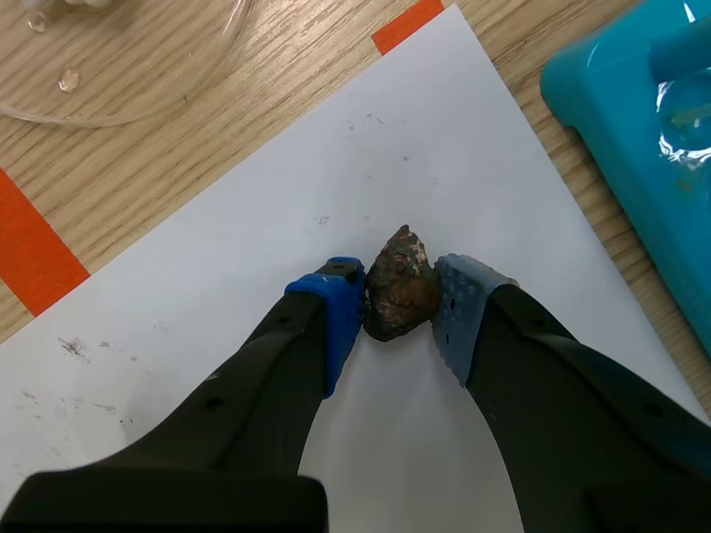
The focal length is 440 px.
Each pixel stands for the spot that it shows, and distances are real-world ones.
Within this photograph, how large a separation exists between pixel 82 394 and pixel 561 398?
0.402 feet

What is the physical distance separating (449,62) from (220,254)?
0.077 metres

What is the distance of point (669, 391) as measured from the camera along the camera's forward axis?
0.125 metres

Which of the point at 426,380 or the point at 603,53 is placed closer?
the point at 603,53

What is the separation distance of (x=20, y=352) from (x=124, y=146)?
0.064 metres

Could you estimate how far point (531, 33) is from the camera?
109 mm

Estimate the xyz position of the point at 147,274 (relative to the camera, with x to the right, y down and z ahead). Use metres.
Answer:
(-0.057, 0.000, 0.116)

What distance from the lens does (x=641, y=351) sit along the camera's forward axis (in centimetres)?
12.3

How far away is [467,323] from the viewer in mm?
110

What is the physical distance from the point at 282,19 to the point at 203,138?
35mm

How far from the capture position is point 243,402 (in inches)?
2.90

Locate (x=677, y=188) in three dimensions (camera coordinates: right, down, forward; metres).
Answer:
(0.075, -0.020, 0.102)

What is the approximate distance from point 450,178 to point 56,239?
0.345 ft

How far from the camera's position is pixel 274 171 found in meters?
0.113

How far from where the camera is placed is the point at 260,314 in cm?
11.9

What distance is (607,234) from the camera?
0.385 ft

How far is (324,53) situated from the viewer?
10.9 centimetres

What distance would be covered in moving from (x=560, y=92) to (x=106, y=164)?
0.116 m

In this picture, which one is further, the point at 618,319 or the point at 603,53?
the point at 618,319

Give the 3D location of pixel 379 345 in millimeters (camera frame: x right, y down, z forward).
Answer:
(5, 20, 121)
